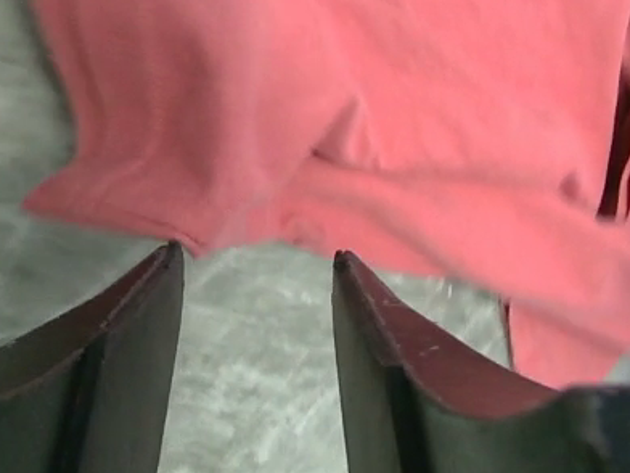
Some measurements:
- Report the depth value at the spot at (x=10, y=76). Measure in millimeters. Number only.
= 180
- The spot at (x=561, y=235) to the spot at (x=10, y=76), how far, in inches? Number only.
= 11.9
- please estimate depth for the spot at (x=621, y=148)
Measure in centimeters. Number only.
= 38.9
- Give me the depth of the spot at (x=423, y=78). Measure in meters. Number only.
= 0.279
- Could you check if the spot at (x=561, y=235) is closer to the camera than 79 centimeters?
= Yes.
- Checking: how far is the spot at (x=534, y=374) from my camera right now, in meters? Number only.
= 0.451
